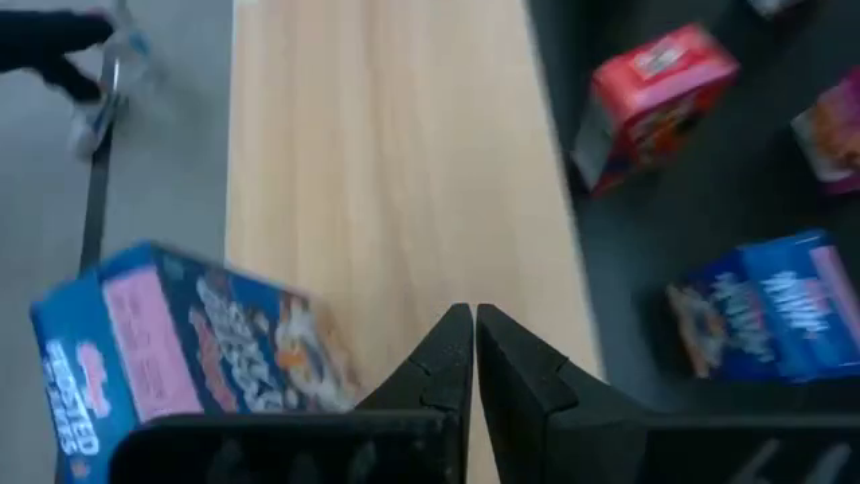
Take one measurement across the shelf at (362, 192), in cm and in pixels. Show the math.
Real size ≈ 19.5 cm
Opposite edges: (228, 200), (565, 180)
Size in pixels = √((565 - 228)² + (200 - 180)²) = 338 px
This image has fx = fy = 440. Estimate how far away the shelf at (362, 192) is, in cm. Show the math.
Distance = focal length × real size / size in pixels = 440 × 19.5 / 338 = 25.4 cm
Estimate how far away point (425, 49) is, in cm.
27.1
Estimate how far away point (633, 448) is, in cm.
3.9
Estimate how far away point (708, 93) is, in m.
0.278
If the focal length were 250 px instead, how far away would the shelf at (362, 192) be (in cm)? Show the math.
Distance = focal length × real size / size in pixels = 250 × 19.5 / 338 = 14.4 cm
